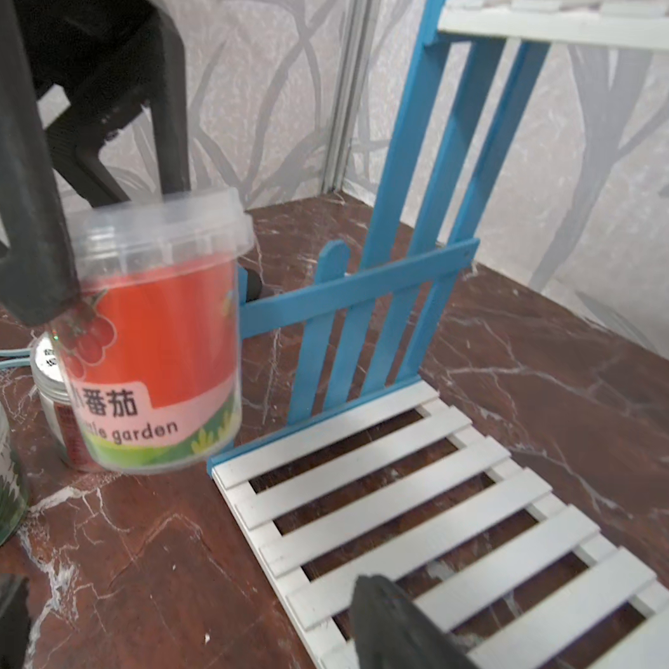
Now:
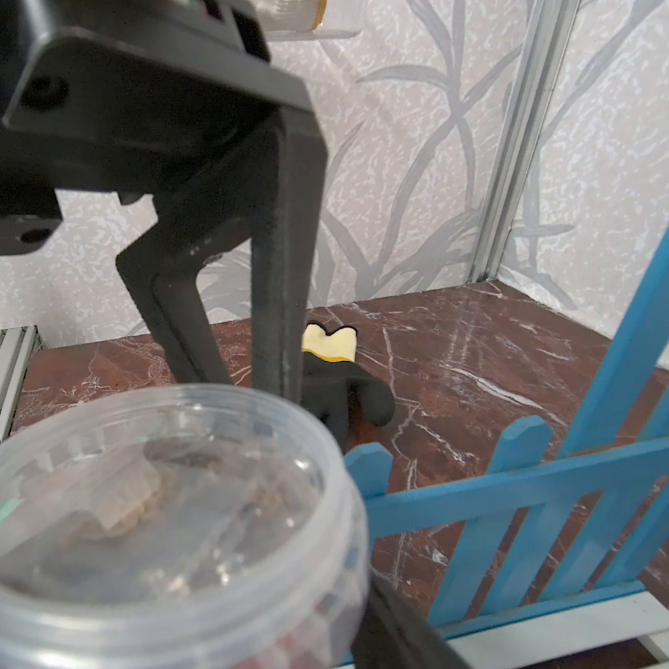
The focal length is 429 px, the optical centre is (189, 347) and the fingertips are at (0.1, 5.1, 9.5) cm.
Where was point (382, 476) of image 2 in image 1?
[246, 287]
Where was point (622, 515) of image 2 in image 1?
[402, 319]
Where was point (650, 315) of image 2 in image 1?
[395, 167]
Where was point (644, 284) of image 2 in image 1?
[394, 140]
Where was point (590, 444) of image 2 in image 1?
[375, 261]
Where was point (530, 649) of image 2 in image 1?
[352, 424]
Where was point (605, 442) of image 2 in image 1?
[384, 260]
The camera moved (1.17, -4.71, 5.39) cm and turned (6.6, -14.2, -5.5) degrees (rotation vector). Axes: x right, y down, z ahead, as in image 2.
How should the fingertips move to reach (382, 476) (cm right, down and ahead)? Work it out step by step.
Match in image 1: (246, 287)
Lens distortion: small, but non-square pixels can throw off triangulation
Depth ≈ 17.6 cm
Right of the camera ≈ 8.0 cm
Down from the camera ≈ 5.0 cm
From the fingertips = (right, down, depth) - fingertips = (8.0, 5.0, 17.6) - (0.1, 5.1, 9.5) = (7.9, -0.1, 8.1) cm
Would the fingertips close on that exact spot? no
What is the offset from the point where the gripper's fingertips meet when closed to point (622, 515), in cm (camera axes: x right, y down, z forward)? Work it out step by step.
Match in image 1: (402, 319)
Lens distortion: small, but non-square pixels can throw off triangulation
Depth ≈ 22.2 cm
Right of the camera ≈ 22.6 cm
Down from the camera ≈ 8.1 cm
From the fingertips = (right, down, depth) - fingertips = (22.6, 8.1, 22.2) - (0.1, 5.1, 9.5) = (22.5, 3.0, 12.7) cm
Would the fingertips close on that exact spot? no
